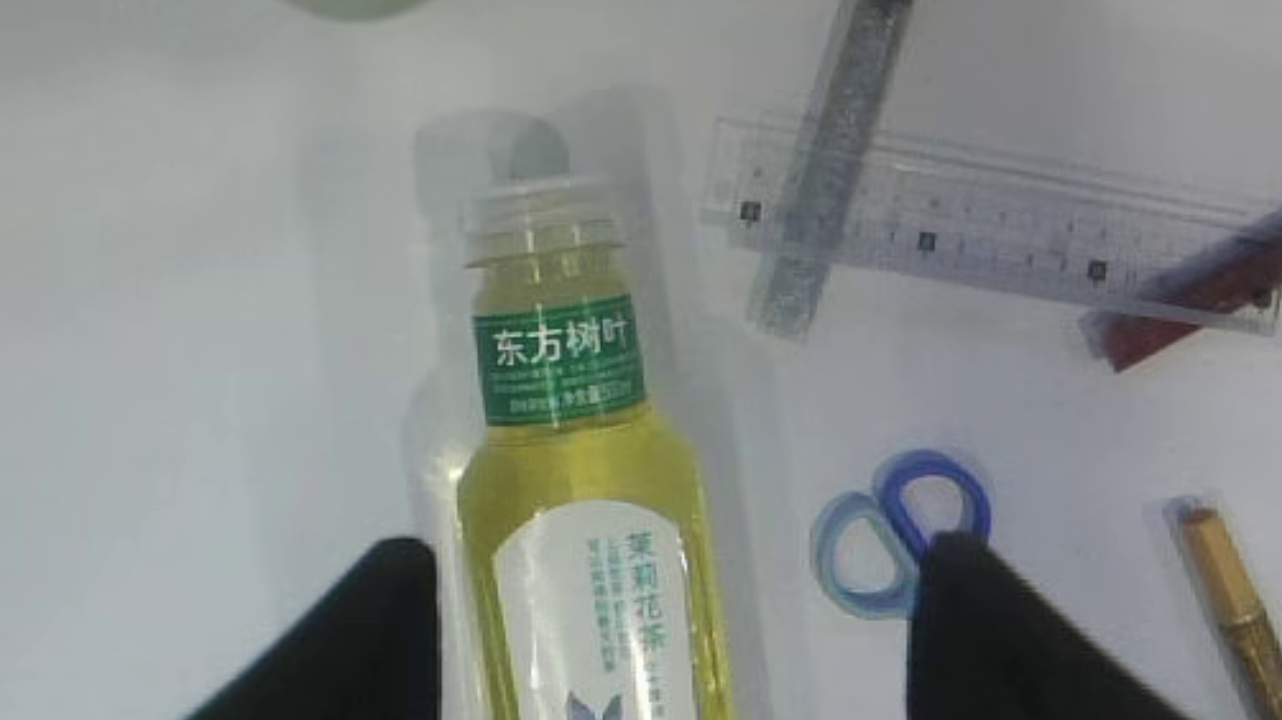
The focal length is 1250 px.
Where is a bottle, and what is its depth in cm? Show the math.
Position in the image: (580, 494)
Edge pixels: (473, 588), (711, 553)
Apparent size = √((711 - 473)² + (588 - 553)²) = 241 px
Physical size ≈ 5.7 cm
Distance = focal length · physical size / apparent size = 1250 · 5.7 / 241 = 29.6 cm
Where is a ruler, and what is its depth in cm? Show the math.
Position in the image: (999, 220)
Edge pixels: (986, 286), (1008, 155)
Apparent size = √((1008 - 986)² + (286 - 155)²) = 133 px
Physical size ≈ 3.8 cm
Distance = focal length · physical size / apparent size = 1250 · 3.8 / 133 = 35.7 cm
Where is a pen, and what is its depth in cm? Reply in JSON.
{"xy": [1239, 608], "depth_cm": 36.4}
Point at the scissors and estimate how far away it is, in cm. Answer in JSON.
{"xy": [887, 511], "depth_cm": 35.7}
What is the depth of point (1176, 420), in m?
0.37
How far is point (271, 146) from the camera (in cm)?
33.4
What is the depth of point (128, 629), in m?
0.34
